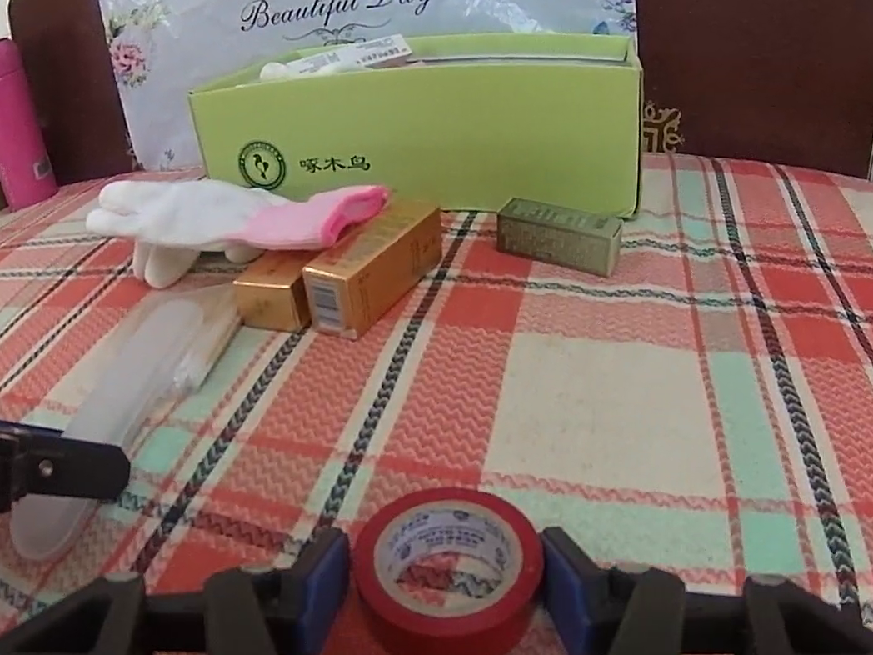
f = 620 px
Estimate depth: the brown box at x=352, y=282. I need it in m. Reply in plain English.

Estimated at 0.244 metres.

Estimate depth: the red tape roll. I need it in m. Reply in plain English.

Estimated at 0.122 metres.

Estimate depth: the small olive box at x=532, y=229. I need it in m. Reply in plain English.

Estimated at 0.298 metres.

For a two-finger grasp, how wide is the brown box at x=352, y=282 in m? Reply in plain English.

Approximately 0.037 metres.

